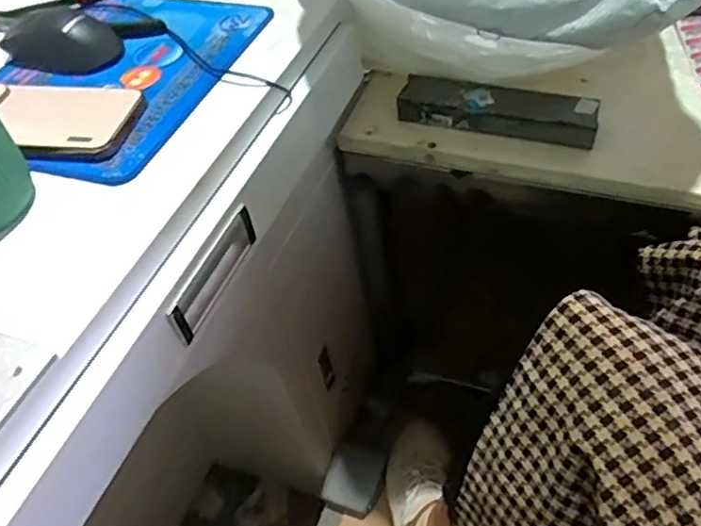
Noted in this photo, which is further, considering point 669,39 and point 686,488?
point 669,39

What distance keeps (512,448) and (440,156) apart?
29.1cm

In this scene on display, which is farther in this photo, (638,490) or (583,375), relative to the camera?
(583,375)

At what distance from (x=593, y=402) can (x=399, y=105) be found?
1.195 ft

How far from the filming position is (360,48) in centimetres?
64.7

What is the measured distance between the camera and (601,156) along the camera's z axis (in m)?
0.593

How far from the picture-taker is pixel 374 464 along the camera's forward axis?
84.2cm

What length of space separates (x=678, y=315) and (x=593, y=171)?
0.579 ft

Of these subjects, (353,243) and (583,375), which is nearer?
(583,375)

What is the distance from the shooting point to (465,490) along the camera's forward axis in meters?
0.516

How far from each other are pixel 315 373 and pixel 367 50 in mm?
378

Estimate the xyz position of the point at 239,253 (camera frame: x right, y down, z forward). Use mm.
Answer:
(-87, -8, 501)

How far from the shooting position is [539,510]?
0.433 meters

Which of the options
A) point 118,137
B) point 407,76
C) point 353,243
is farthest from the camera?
point 353,243

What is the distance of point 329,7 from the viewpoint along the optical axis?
0.586m

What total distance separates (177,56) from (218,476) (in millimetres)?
710

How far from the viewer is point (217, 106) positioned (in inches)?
20.04

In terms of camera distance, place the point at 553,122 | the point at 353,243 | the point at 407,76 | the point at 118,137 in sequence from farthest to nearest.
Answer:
the point at 353,243 → the point at 407,76 → the point at 553,122 → the point at 118,137

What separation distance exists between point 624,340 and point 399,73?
0.393 meters

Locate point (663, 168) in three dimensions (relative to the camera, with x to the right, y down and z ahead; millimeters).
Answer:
(292, -88, 558)

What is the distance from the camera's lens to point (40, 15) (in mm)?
560

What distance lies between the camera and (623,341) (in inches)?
15.78

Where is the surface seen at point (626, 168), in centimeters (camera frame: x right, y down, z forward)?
(26.0, -8.9, 56.7)
